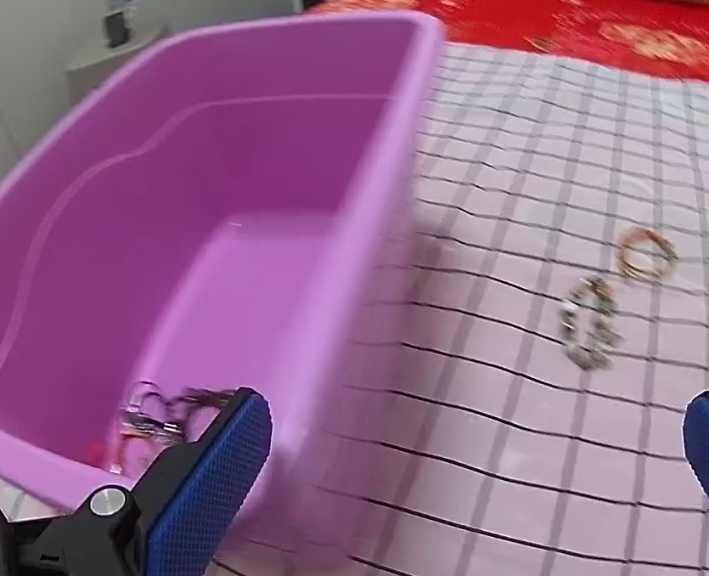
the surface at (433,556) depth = 273 mm
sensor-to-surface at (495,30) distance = 784 mm
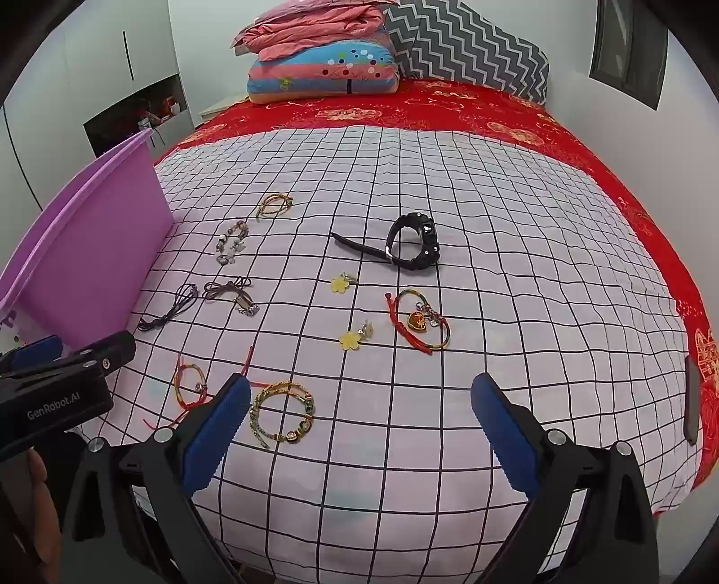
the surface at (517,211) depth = 402 mm
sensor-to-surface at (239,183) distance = 467 mm
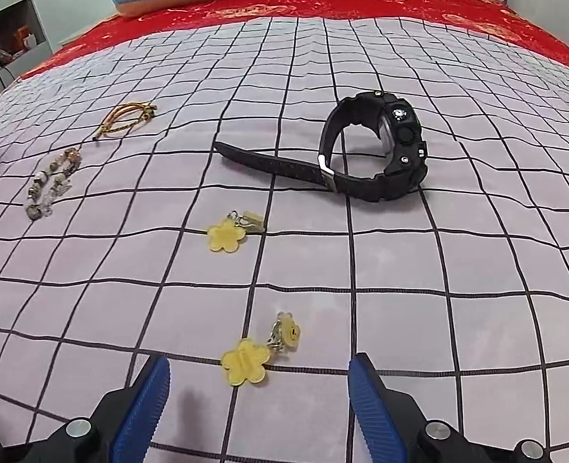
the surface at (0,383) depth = 124 mm
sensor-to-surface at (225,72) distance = 365 mm
